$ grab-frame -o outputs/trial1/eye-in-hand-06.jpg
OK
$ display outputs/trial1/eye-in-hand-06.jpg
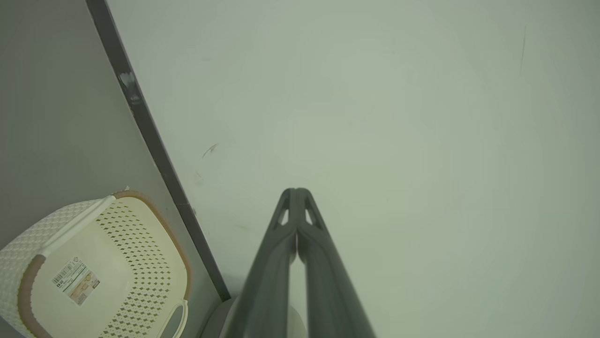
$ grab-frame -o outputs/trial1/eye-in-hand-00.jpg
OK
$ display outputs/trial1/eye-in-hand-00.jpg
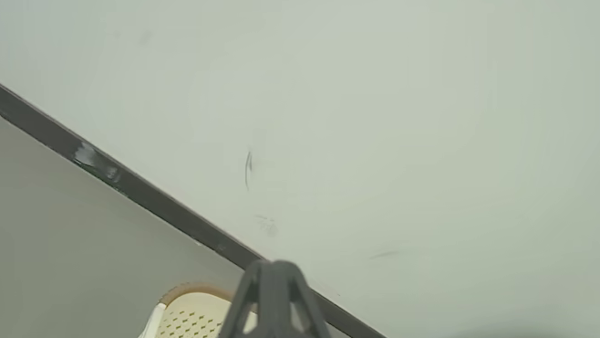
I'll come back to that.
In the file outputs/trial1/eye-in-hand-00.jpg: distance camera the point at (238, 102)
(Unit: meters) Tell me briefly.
It's 0.556 m away.
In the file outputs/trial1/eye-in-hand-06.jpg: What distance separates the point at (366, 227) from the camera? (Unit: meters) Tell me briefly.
Estimated at 0.602 m.
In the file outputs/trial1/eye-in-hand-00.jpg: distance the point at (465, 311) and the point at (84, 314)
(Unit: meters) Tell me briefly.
Close to 0.577 m.
